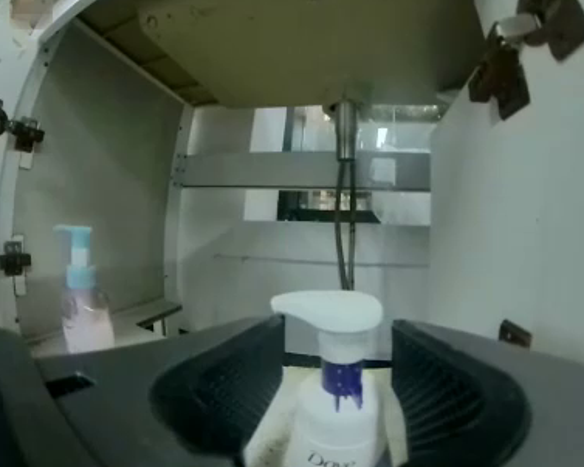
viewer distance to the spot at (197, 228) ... 0.626 m.
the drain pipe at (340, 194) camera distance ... 0.457 m.
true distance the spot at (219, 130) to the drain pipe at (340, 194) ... 0.382 m.
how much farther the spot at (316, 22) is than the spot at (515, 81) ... 0.119 m.
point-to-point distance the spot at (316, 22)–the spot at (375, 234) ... 0.417 m.
